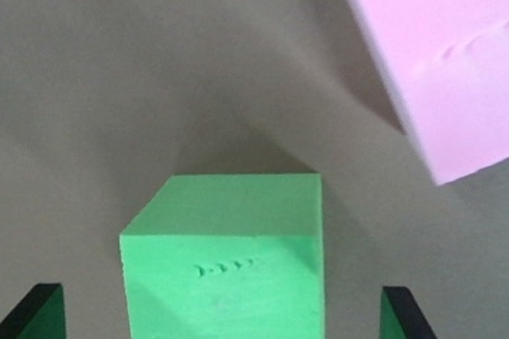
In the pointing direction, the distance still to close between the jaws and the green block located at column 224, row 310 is 0.6 cm.
